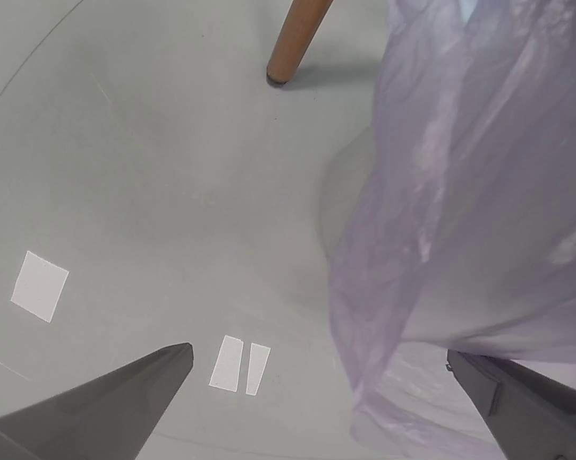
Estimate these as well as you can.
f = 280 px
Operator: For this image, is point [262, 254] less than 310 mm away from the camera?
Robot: yes
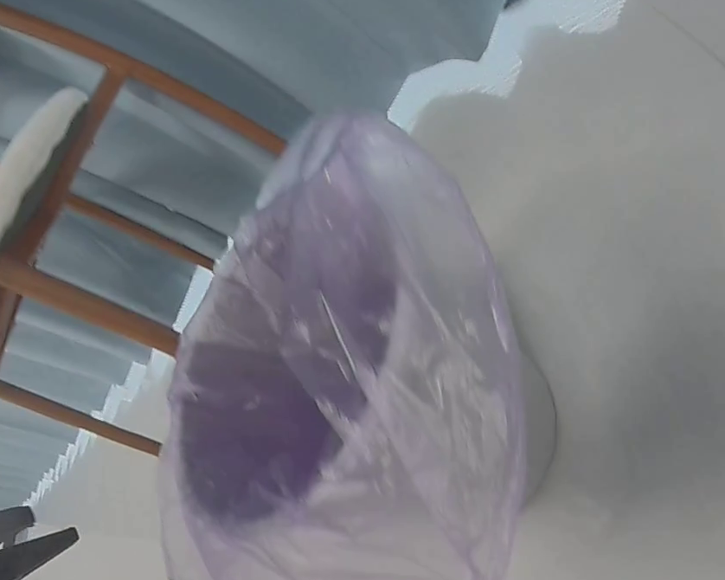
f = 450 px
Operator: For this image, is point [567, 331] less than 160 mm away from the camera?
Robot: no
